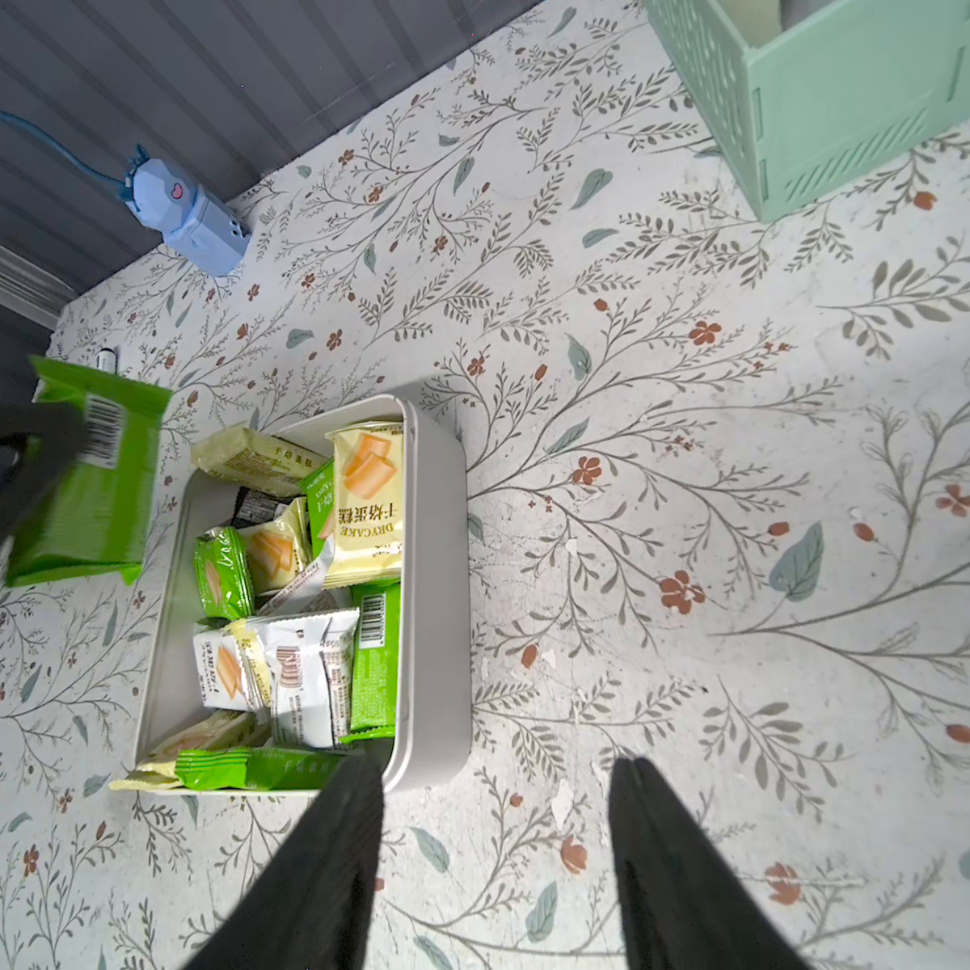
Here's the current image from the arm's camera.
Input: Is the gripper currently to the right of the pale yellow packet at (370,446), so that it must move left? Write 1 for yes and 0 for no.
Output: 1
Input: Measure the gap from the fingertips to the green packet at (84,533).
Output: 21.5 cm.
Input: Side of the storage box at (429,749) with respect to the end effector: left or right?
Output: Left.
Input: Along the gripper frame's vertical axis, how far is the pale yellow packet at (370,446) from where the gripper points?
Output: 3.0 cm down.
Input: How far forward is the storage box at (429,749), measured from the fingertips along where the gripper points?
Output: 10.4 cm.
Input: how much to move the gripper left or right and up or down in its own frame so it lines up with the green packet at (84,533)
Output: 17.2 cm left / 3.2 cm down.
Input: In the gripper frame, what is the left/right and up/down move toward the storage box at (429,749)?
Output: 3.3 cm left / 12.4 cm down.
